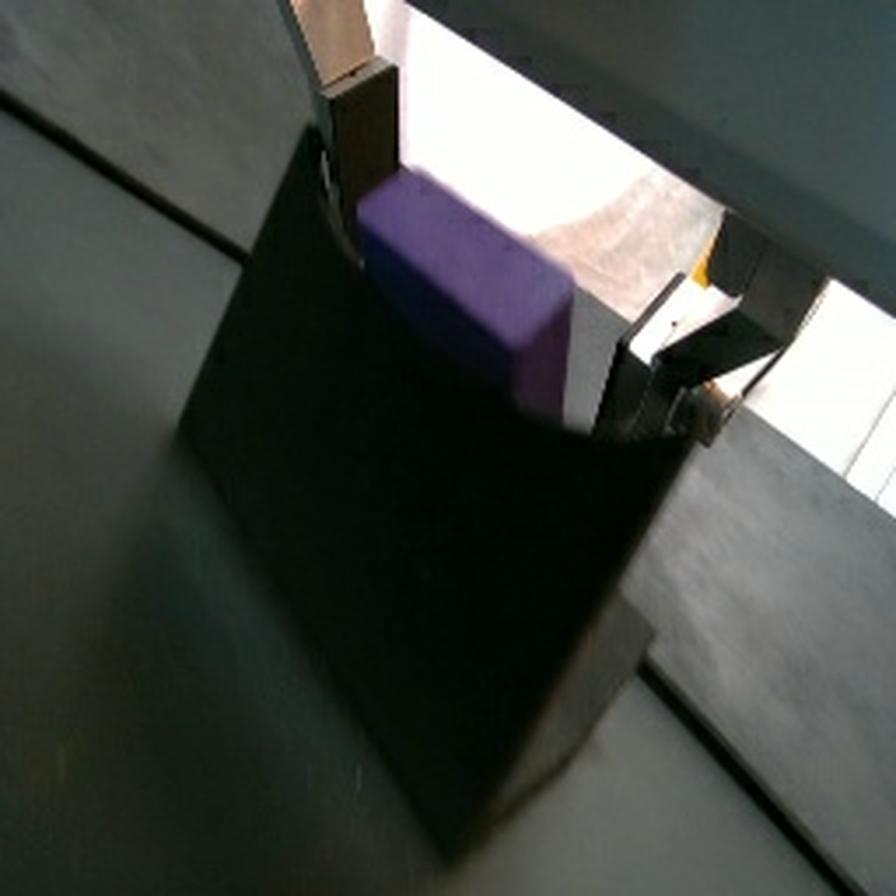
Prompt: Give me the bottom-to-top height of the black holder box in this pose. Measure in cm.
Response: About 6.3 centimetres

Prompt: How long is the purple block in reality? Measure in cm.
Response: About 5.5 centimetres

